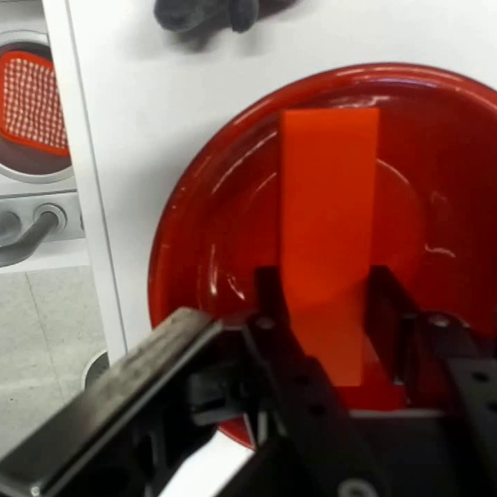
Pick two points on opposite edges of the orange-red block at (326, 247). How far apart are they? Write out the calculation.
Actual size ≈ 2.9 cm
Edge pixels: (281, 247), (372, 248)
Size in the image = √((372 - 281)² + (248 - 247)²) = 91 px
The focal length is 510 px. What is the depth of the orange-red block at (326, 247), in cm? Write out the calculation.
Distance = focal length × actual size / size in the image = 510 × 2.9 / 91 = 16.3 cm
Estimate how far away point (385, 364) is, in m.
0.150
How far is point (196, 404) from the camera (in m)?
0.118
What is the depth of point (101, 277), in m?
0.230
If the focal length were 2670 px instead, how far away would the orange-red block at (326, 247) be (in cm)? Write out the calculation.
Distance = focal length × actual size / size in the image = 2670 × 2.9 / 91 = 85.1 cm
